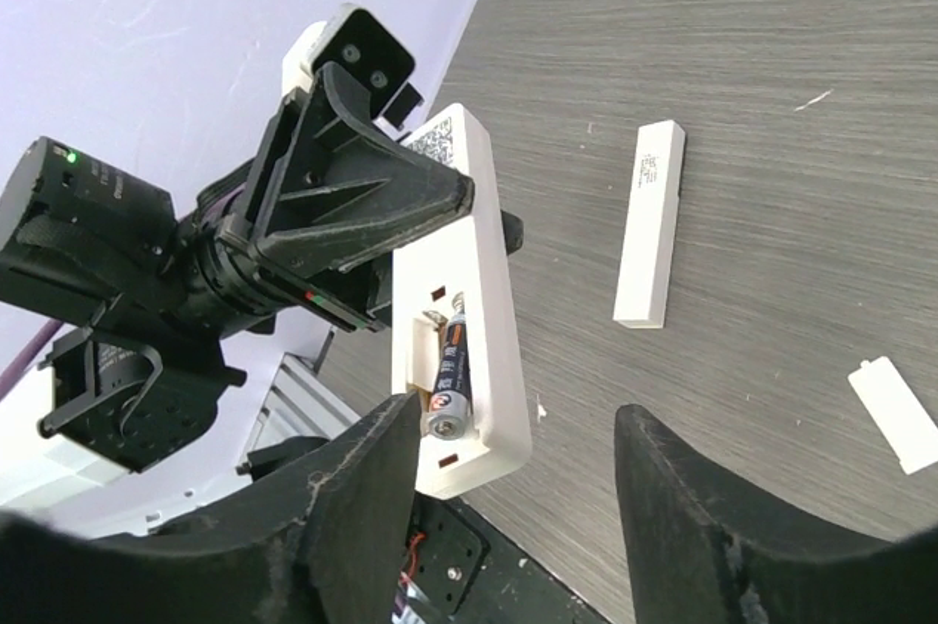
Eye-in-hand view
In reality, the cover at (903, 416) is 24 millimetres wide.
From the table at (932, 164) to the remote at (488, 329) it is 322 millimetres.
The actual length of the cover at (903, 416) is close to 62 millimetres.
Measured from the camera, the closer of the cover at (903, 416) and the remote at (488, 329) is the remote.
